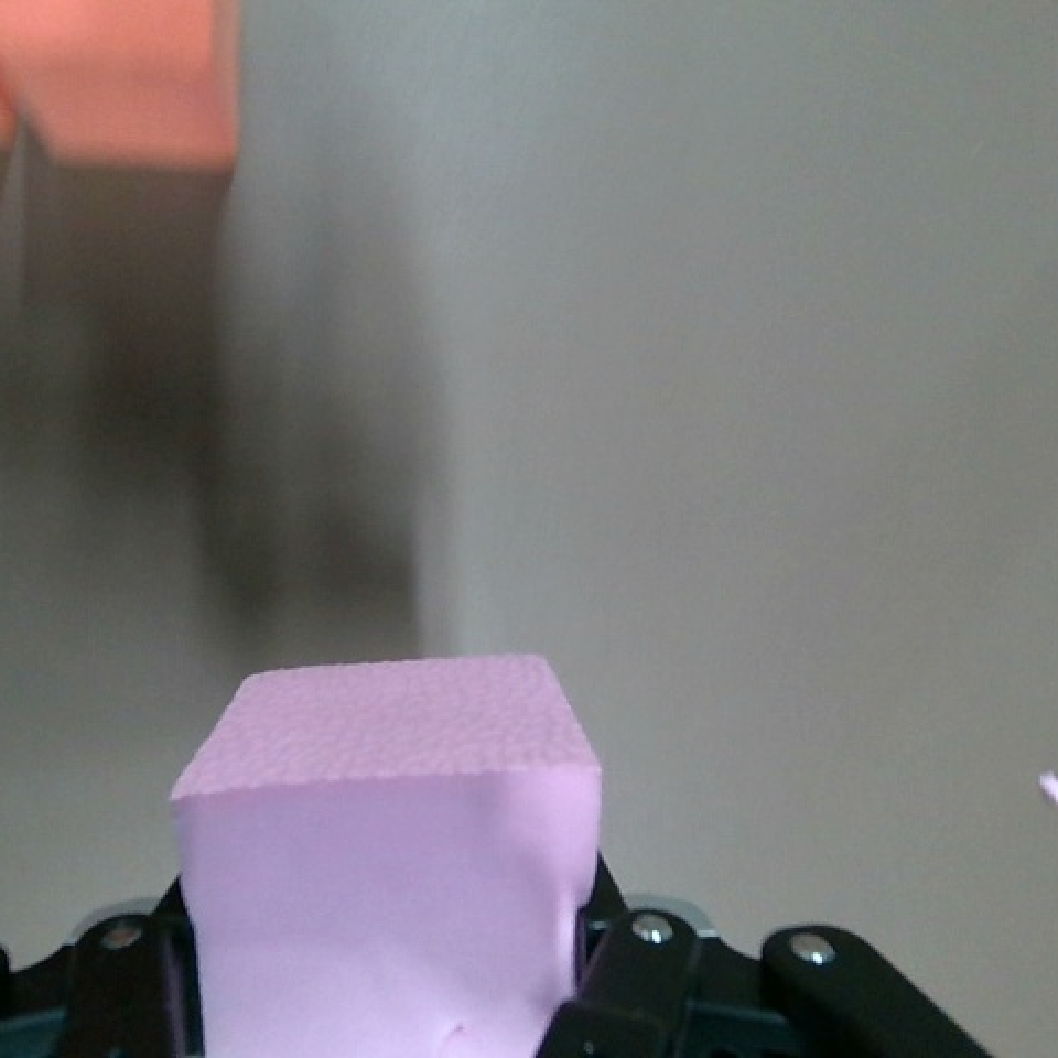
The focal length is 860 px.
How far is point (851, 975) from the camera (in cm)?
10.1
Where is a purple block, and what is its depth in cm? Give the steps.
Position in the image: (389, 821)
Edge pixels: (181, 857), (596, 857)
Apparent span = 596 - 181 = 415 px
Real span ≈ 5.7 cm
Distance = focal length * real span / apparent span = 860 * 5.7 / 415 = 11.8 cm
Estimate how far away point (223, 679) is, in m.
0.285
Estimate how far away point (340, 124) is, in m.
0.298
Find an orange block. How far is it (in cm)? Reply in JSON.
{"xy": [124, 82], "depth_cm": 23.6}
